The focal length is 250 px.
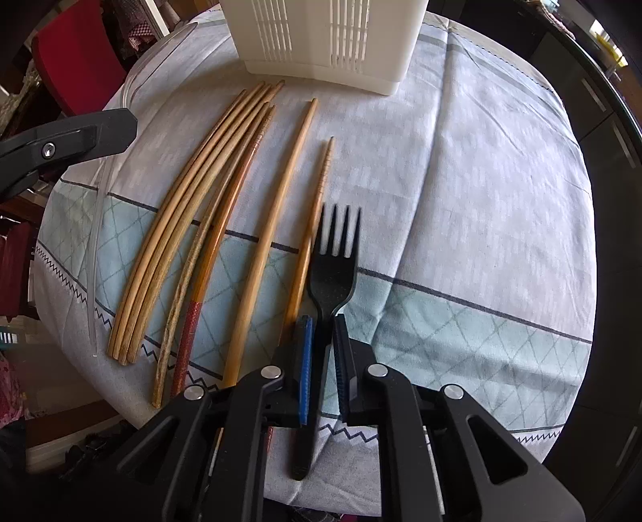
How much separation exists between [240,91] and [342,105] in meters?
0.089

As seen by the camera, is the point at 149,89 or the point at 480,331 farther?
the point at 149,89

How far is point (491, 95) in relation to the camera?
0.520 feet

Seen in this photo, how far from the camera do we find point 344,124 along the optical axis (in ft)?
0.499

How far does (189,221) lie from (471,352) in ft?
0.638

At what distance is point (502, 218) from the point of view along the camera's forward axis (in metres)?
0.138

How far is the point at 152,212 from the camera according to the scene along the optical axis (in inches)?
5.79

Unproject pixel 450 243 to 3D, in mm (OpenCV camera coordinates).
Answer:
(81, -13, 136)

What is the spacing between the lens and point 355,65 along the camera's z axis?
0.134 m

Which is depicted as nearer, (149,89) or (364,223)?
(364,223)

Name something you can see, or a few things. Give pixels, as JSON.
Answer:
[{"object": "white utensil holder", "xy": [326, 41]}]

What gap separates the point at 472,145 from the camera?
14.7cm

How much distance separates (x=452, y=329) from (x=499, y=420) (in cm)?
8.9

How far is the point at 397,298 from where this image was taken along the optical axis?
0.132m

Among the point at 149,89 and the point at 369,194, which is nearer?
the point at 369,194

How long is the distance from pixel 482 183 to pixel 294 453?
0.218 m

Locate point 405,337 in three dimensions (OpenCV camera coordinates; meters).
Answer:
(0.048, 0.040, 0.128)

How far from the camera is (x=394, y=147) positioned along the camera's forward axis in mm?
148
